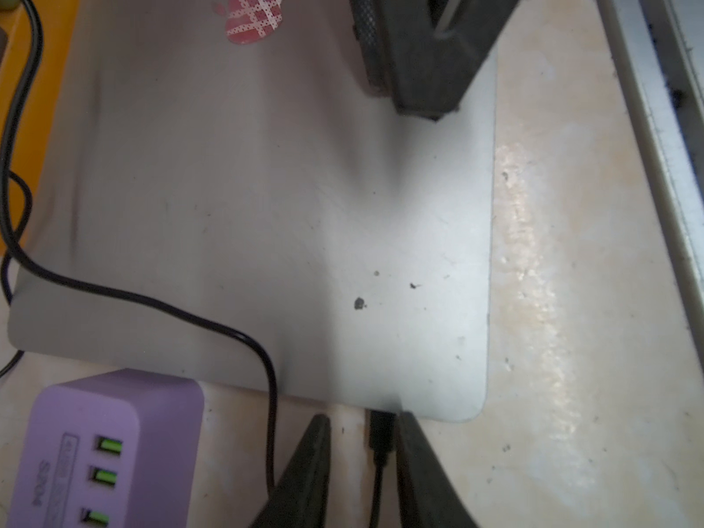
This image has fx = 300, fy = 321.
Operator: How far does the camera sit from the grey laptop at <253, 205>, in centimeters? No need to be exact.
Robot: 12 centimetres.
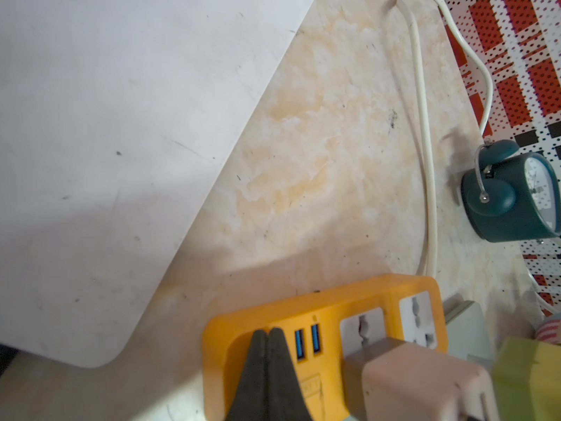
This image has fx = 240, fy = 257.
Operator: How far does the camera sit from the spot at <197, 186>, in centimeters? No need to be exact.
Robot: 11 centimetres.
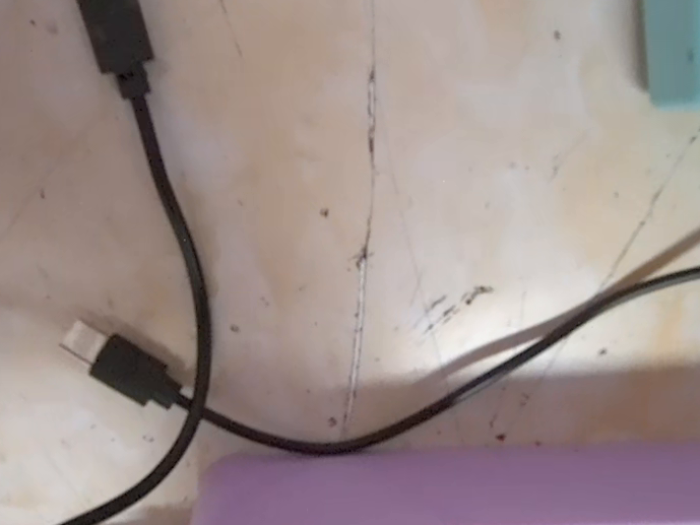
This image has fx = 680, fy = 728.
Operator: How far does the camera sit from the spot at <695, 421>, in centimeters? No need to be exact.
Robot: 15 centimetres.
